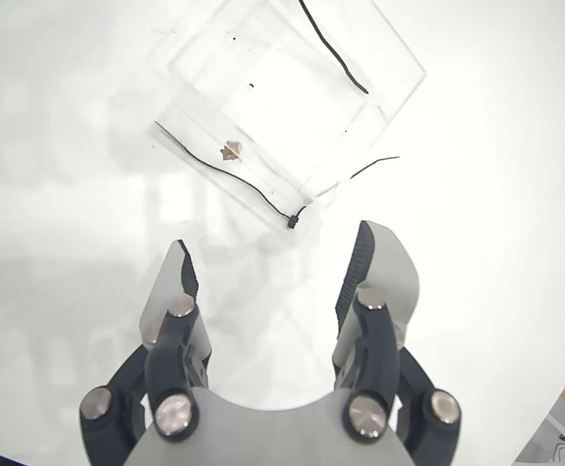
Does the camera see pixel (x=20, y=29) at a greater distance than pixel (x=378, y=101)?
no

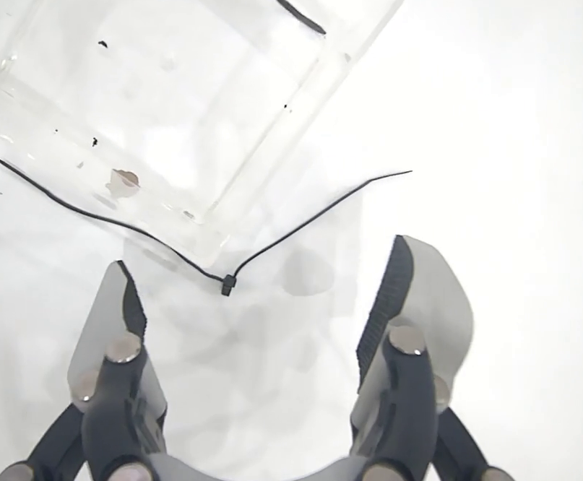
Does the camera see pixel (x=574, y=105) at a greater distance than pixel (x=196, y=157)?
yes

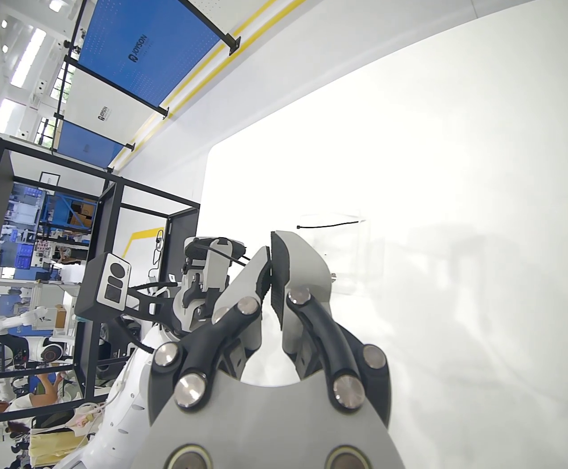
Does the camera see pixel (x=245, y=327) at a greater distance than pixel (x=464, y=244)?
no

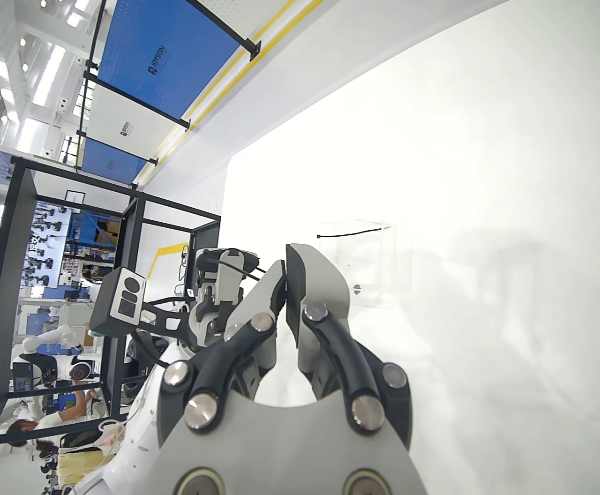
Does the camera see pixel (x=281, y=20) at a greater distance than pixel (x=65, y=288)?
no

